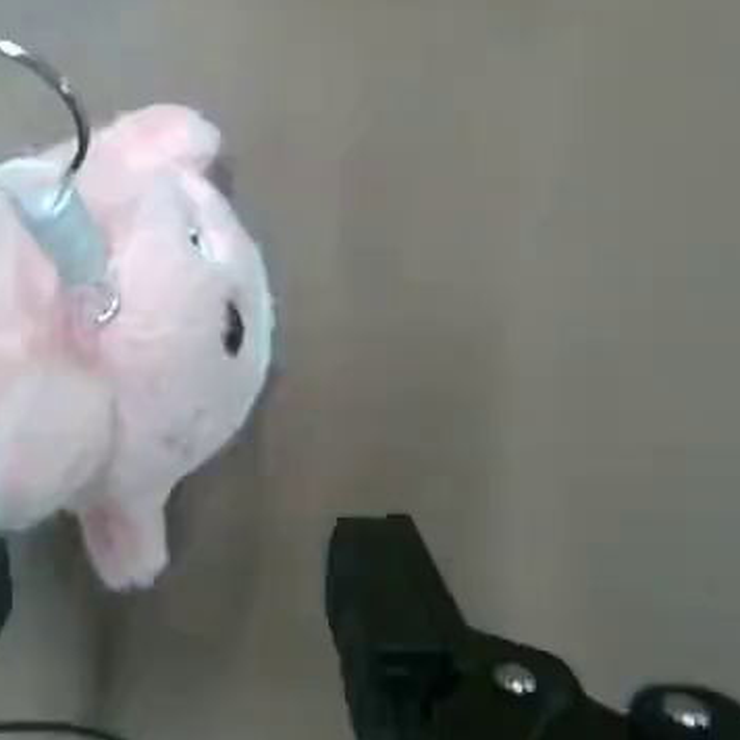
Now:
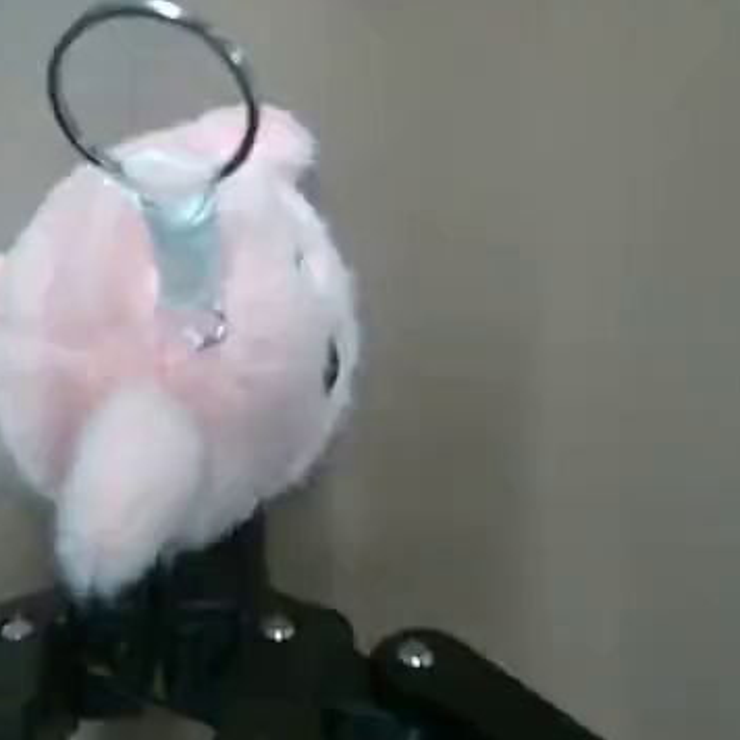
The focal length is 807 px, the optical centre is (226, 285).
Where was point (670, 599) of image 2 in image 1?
[575, 511]
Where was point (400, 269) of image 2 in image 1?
[324, 205]
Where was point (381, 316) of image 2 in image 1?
[307, 250]
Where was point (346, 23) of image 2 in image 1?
out of view
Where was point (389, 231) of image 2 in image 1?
[315, 170]
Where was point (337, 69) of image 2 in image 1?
[266, 17]
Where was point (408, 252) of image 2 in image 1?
[332, 190]
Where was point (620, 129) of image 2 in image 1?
[533, 75]
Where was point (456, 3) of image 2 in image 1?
out of view
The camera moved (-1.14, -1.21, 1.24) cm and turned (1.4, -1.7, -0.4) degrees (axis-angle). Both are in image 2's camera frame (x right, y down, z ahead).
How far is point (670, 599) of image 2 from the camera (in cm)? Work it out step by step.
Same point in image 1: (575, 511)
Lens distortion: small
Corrected for the turn = (575, 511) rotated by (-1.4, 1.7, 0.4) degrees = (605, 538)
Parallax in x = 605 - 670 = -65 px
Pixels from centre = 605 - 226 = 379 px
Depth = (focal length * move right - pixels from centre * move ahead) / parallax = (807 * (-1.14) - 379 * 1.24) / (-65) = (-919.98 - 469.96) / (-65) = -1389.94 / (-65) = 21.4 cm
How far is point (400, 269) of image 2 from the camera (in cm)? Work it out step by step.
Same point in image 1: (324, 205)
Lens distortion: small
Corrected for the turn = (324, 205) rotated by (-1.4, 1.7, 0.4) degrees = (349, 225)
Parallax in x = 349 - 400 = -51 px
Pixels from centre = 349 - 226 = 123 px
Depth = (focal length * move right - pixels from centre * move ahead) / parallax = (807 * (-1.14) - 123 * 1.24) / (-51) = (-919.98 - 152.52) / (-51) = -1072.5 / (-51) = 21.0 cm
